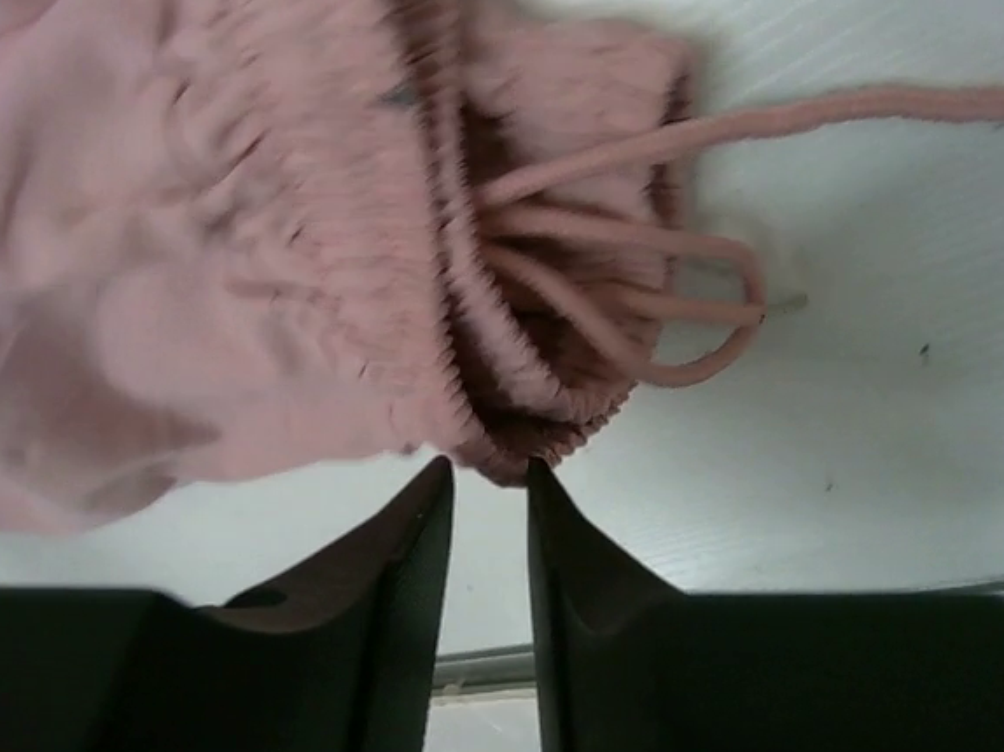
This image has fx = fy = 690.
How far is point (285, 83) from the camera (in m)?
0.126
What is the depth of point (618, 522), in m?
0.235
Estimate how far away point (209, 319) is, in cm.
17.4
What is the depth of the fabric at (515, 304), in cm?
14.2
